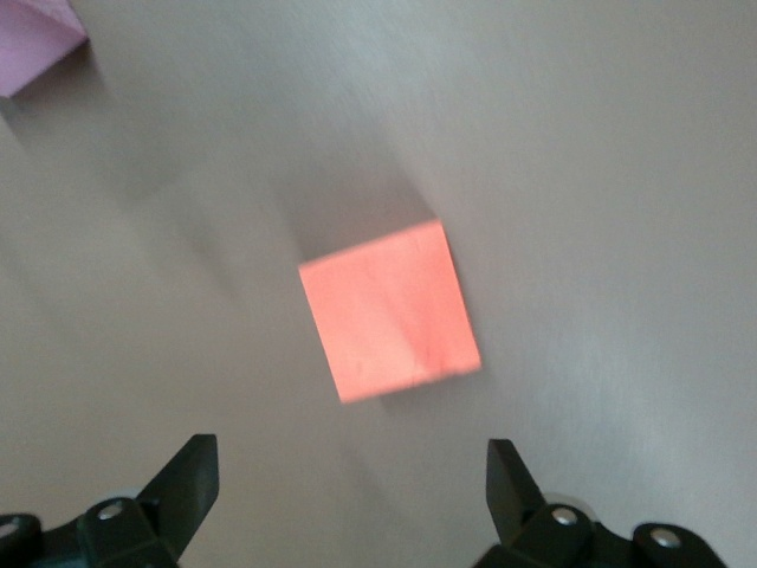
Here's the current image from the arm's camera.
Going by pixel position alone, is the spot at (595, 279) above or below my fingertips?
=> In the picture, the spot at (595, 279) is above the fingertips.
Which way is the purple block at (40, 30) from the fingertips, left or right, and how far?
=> Around 16.1 cm to the left.
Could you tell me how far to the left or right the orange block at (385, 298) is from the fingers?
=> Something like 1.1 cm to the right.
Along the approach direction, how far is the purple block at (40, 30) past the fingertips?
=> The purple block at (40, 30) is 8.1 cm ahead.
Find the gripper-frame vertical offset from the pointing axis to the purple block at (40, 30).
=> It's 18.6 cm up in the gripper's frame.
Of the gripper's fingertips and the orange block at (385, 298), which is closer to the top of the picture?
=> The orange block at (385, 298) is nearer the top of the picture than the gripper's fingertips.
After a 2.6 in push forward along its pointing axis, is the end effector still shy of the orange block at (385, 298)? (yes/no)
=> no
